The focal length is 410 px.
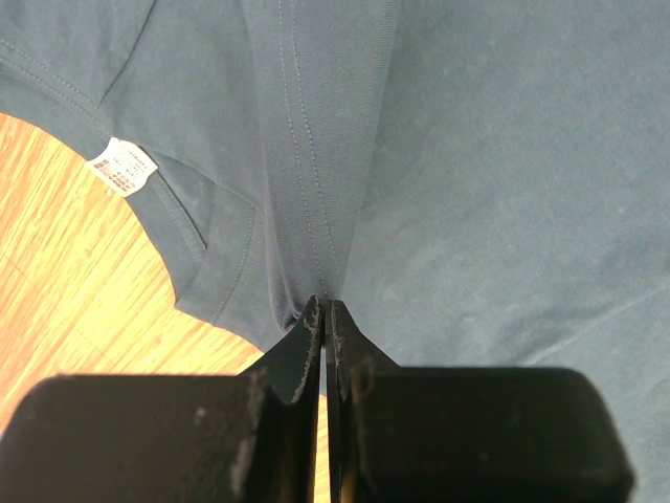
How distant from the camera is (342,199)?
196 millimetres

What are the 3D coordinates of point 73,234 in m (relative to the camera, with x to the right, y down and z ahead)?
(-0.161, -0.012, 0.251)

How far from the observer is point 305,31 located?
0.562 feet

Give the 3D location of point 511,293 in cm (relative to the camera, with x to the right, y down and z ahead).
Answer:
(8.6, 2.0, 20.0)

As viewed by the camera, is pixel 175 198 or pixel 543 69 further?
pixel 175 198

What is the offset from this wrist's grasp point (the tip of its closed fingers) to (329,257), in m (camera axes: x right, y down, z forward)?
(0.000, -0.017, 0.046)

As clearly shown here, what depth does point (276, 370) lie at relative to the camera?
80mm

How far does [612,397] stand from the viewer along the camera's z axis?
0.210m

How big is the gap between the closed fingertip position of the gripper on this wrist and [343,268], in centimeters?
6.6

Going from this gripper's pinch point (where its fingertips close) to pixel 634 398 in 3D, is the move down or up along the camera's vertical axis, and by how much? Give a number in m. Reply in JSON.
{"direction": "down", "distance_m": 0.056}

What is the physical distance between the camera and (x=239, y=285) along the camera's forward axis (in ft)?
0.770

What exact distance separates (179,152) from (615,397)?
0.257 meters

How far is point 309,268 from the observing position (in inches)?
7.34

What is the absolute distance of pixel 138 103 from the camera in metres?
0.204

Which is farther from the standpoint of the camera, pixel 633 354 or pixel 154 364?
pixel 154 364

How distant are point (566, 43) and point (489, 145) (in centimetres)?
4.5

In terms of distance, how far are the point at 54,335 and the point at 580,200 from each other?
33.9cm

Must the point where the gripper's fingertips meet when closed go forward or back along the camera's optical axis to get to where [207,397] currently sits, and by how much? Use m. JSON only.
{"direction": "back", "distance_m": 0.117}

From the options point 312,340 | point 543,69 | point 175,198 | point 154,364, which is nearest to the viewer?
point 312,340

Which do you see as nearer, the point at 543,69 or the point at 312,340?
the point at 312,340

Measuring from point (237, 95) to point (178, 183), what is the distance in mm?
61

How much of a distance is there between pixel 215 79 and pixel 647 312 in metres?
0.229

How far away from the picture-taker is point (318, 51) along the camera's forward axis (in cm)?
17.3

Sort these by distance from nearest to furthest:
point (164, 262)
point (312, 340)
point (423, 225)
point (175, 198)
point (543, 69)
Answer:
point (312, 340) < point (543, 69) < point (423, 225) < point (175, 198) < point (164, 262)

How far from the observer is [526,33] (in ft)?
0.513

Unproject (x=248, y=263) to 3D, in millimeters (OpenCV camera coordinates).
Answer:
(-48, 5, 227)
